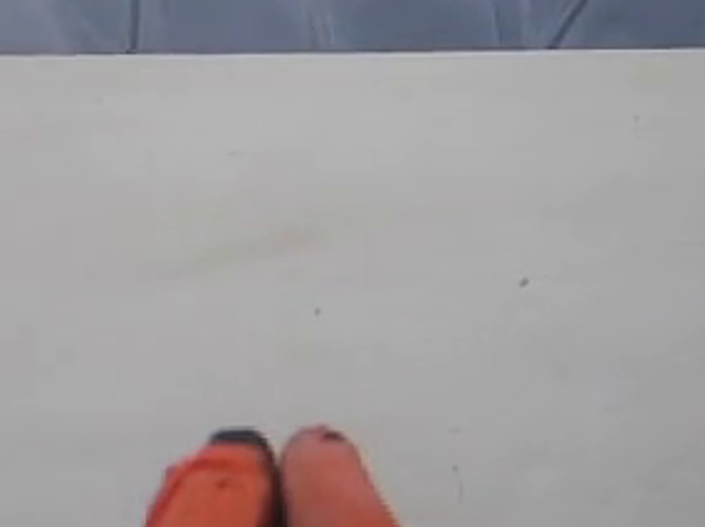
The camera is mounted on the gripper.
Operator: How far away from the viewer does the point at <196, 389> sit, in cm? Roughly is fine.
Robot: The point at <196, 389> sits 44 centimeters from the camera.
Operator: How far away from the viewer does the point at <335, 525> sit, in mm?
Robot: In camera coordinates, the point at <335, 525> has a depth of 97 millimeters.
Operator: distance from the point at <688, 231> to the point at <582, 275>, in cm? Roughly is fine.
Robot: The direct distance between the point at <688, 231> and the point at <582, 275> works out to 6 centimeters.
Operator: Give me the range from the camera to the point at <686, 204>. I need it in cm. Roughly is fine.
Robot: From the viewpoint of this photo, the point at <686, 204> is 55 centimeters away.
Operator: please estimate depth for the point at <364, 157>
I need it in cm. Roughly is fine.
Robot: The distance from the camera to the point at <364, 157> is 59 centimeters.
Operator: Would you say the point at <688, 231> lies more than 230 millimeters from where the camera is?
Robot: yes
